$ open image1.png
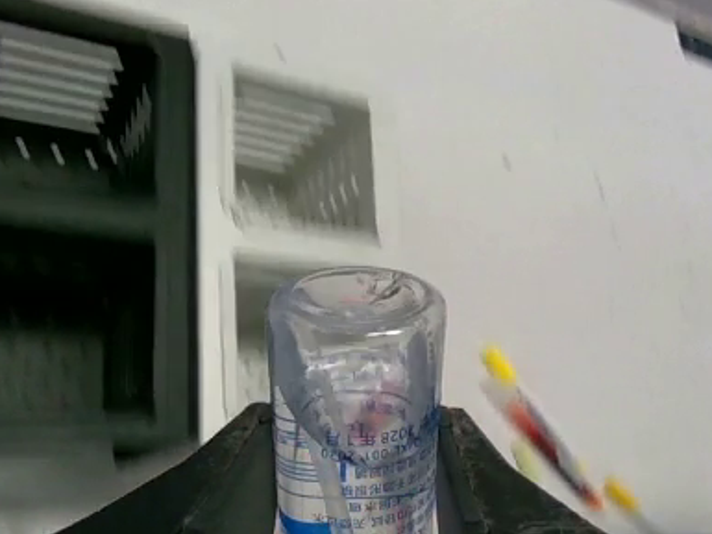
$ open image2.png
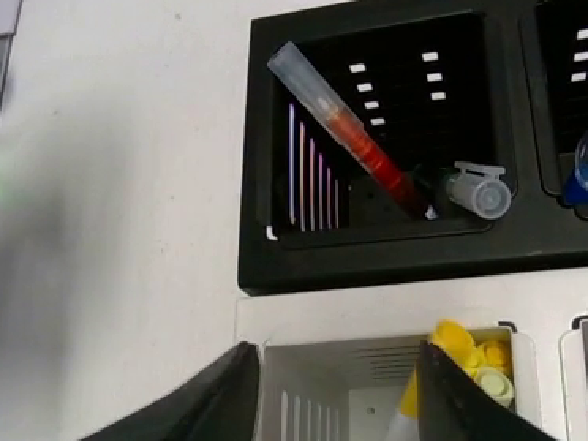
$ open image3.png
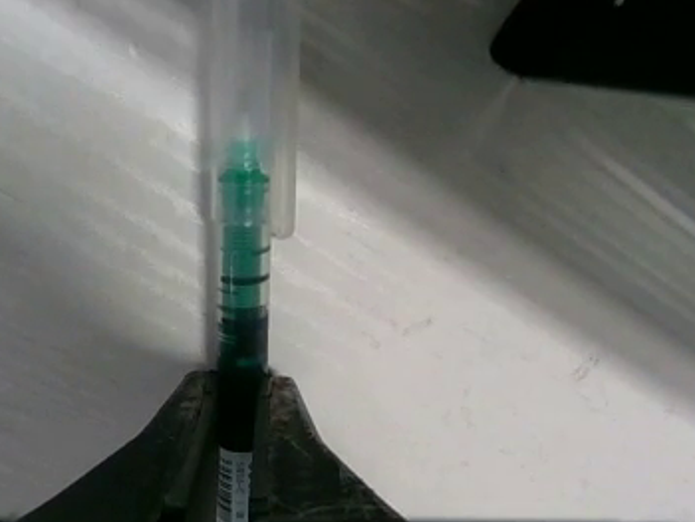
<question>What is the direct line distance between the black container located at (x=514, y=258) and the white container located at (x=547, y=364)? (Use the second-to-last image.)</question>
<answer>32mm</answer>
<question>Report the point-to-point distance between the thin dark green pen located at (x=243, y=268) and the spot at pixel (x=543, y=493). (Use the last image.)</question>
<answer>89mm</answer>
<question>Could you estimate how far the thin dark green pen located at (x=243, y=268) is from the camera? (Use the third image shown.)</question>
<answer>135mm</answer>
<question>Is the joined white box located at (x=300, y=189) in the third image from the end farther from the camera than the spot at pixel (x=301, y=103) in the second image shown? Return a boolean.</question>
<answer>true</answer>
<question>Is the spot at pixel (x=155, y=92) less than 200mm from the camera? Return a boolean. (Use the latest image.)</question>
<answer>true</answer>
